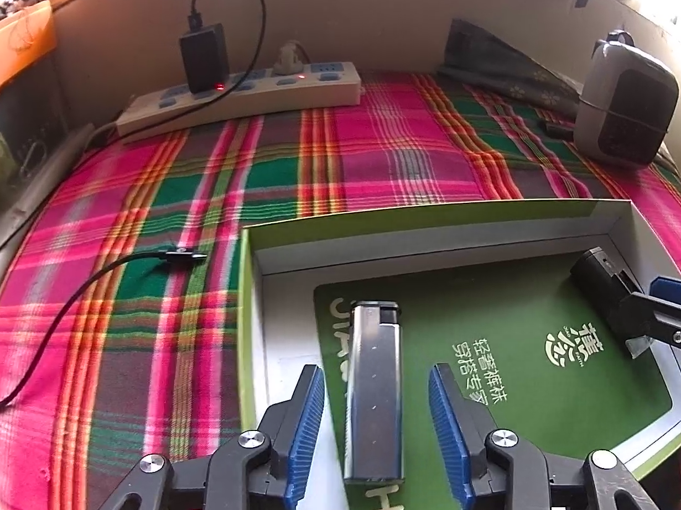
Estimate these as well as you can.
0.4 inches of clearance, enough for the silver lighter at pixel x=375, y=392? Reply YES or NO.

NO

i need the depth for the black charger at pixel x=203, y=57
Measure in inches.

9.4 inches

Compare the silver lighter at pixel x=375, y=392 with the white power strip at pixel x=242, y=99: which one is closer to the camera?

the silver lighter

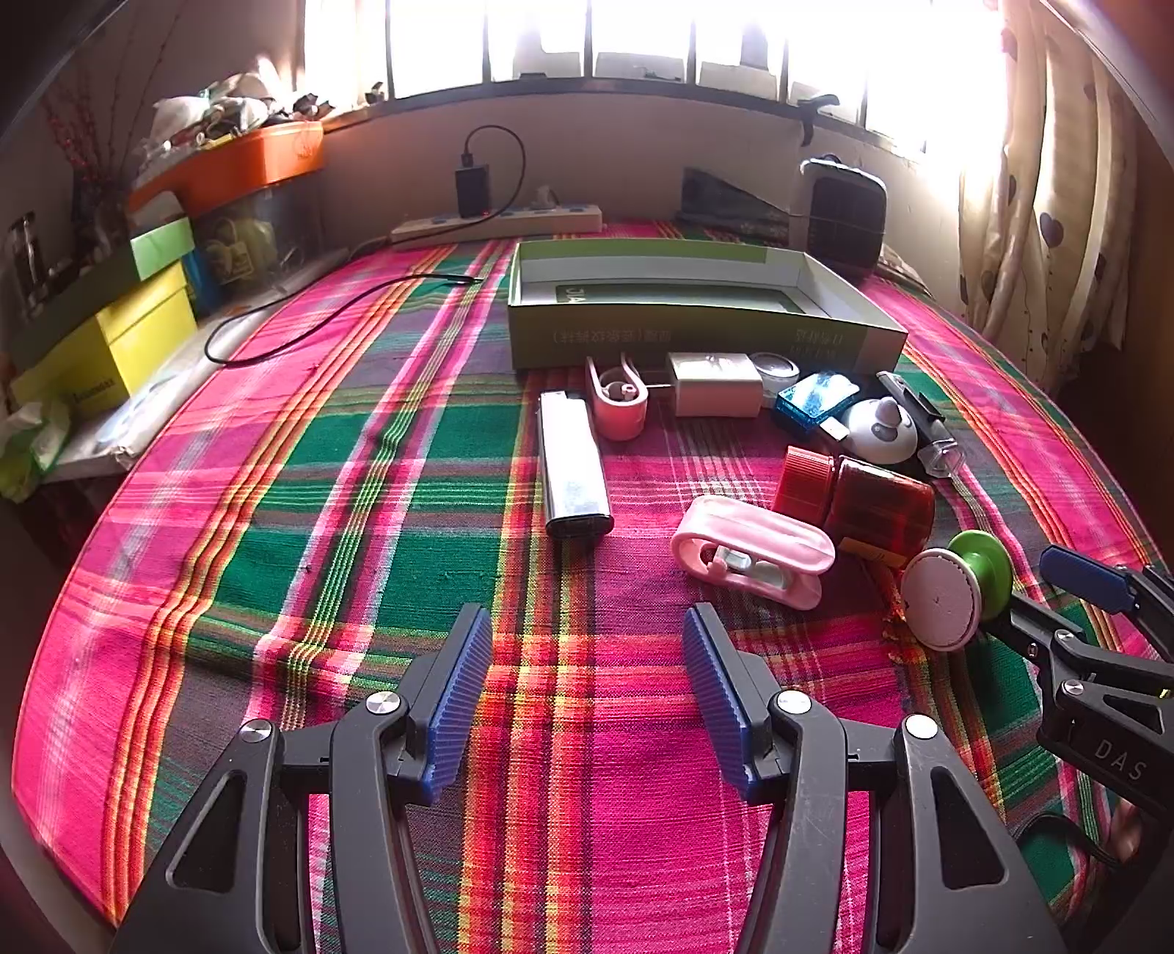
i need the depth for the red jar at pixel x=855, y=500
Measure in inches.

4.9 inches

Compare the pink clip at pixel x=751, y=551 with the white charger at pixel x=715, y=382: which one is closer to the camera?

the pink clip

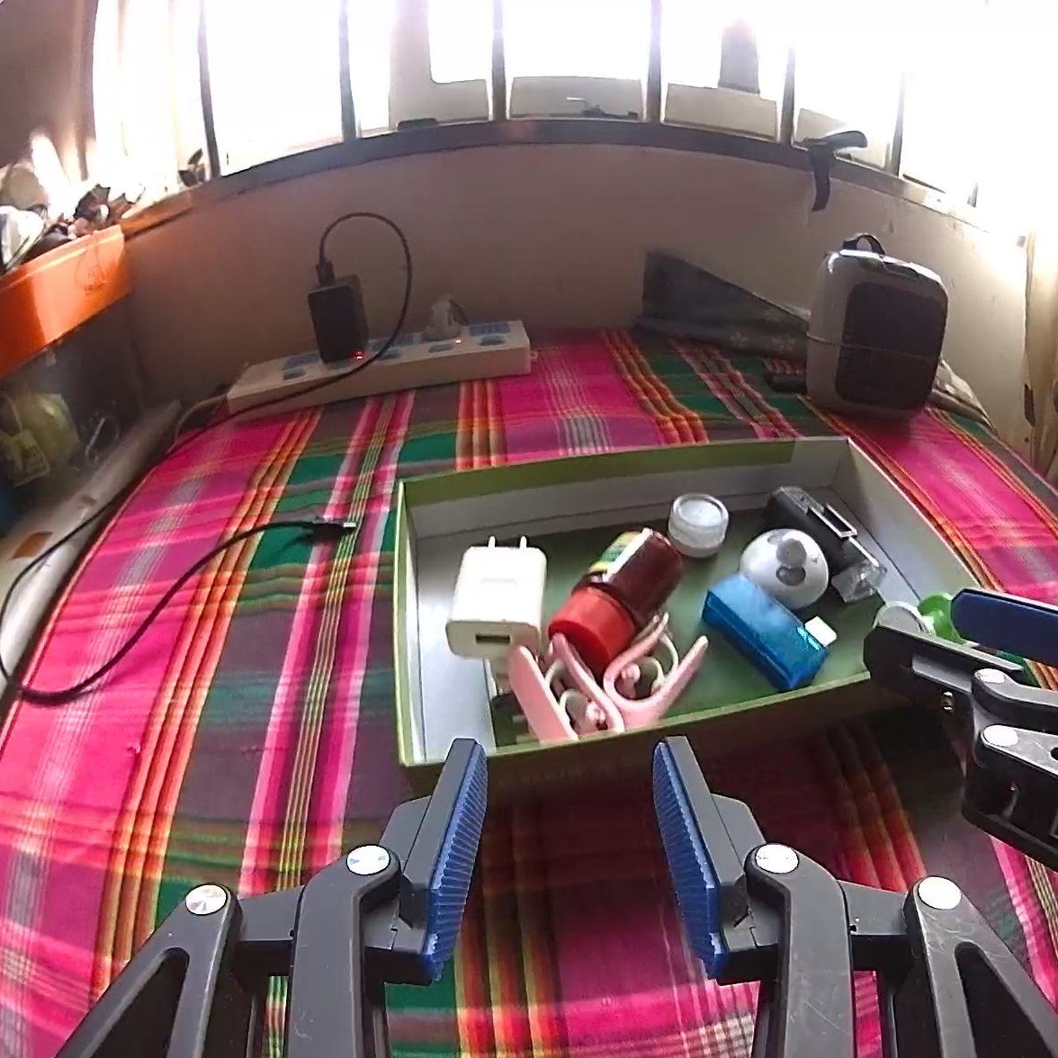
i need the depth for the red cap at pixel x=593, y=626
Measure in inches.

7.4 inches

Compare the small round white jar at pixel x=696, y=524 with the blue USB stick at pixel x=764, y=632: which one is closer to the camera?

the blue USB stick

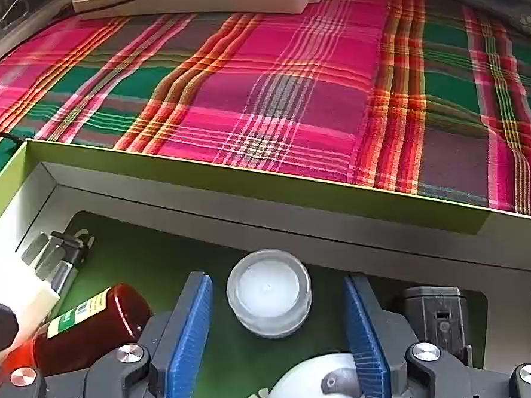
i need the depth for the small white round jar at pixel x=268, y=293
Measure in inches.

4.5 inches

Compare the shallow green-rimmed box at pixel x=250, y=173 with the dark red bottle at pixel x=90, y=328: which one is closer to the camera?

the dark red bottle

